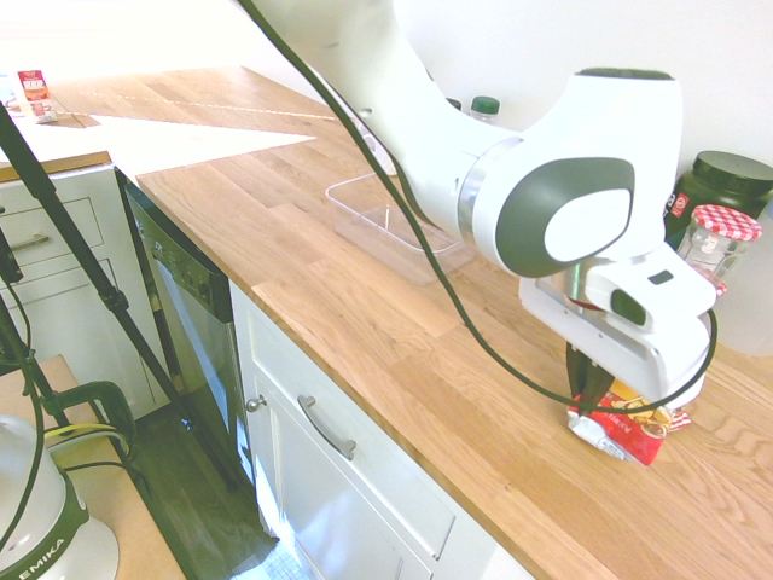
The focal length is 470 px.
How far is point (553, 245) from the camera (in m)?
0.307
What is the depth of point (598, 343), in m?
0.430
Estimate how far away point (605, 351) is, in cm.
42.4
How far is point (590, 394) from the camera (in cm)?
47.9
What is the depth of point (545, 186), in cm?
29.2
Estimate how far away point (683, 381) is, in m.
0.363
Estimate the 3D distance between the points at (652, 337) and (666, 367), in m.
0.025
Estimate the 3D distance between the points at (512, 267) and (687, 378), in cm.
17.5
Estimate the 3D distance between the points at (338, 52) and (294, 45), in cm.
3.2
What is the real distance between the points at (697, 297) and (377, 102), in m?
0.278
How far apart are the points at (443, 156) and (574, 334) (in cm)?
22.2
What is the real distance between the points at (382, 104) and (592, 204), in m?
0.162
